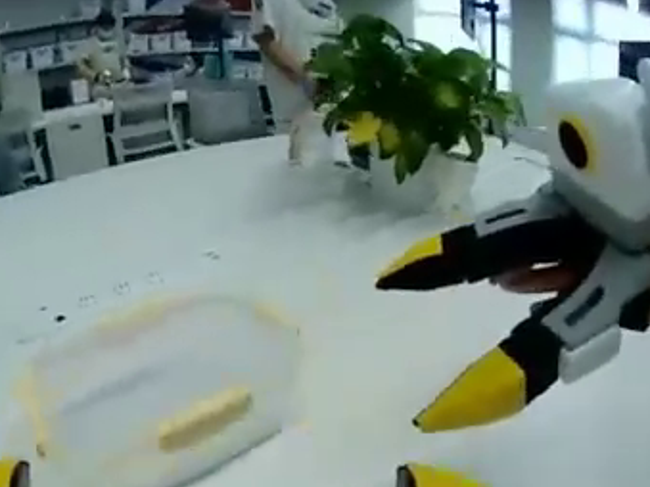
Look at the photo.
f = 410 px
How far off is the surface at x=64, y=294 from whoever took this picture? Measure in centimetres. The camera is 39.8 centimetres from the surface at x=64, y=294.
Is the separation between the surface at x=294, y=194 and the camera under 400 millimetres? No
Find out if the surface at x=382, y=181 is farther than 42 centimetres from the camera Yes
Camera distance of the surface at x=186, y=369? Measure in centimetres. About 31.9 centimetres.
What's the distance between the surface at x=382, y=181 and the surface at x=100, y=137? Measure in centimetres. The distance is about 251.6 centimetres.
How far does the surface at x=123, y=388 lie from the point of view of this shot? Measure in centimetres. Depth: 28.7 centimetres.
